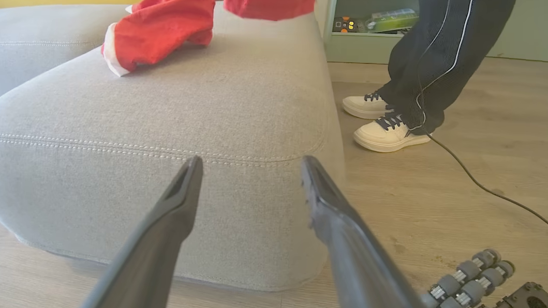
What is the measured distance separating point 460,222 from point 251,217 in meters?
0.606

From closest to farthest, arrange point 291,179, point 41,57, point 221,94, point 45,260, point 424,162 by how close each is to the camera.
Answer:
point 291,179
point 221,94
point 45,260
point 41,57
point 424,162

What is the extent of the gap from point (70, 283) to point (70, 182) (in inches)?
12.70

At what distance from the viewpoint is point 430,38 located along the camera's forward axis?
655mm

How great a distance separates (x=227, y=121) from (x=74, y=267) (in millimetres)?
500

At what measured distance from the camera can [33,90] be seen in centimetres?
34.8

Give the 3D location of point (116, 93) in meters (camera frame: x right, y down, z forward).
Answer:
(-0.217, -0.083, 0.329)

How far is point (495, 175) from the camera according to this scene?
78.2 cm

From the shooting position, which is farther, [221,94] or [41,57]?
[41,57]

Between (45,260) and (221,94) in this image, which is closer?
(221,94)

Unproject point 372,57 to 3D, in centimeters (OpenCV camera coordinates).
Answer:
(58.9, -57.8, 150.0)

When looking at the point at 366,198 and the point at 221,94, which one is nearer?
the point at 221,94

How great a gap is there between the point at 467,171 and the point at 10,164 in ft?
3.440

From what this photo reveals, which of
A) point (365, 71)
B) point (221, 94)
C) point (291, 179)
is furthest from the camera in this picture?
point (365, 71)

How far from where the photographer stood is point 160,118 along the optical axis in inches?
11.79

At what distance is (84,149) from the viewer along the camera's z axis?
0.288 meters

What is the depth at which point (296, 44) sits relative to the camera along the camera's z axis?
1.695 feet

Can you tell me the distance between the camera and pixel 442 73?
2.182ft

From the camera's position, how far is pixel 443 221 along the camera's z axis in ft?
2.123

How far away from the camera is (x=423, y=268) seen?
55.0cm

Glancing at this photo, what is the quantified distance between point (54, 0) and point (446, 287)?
1.625 meters

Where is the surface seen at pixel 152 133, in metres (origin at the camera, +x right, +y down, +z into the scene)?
(-0.143, -0.024, 0.289)

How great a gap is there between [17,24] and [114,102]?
81.4 centimetres
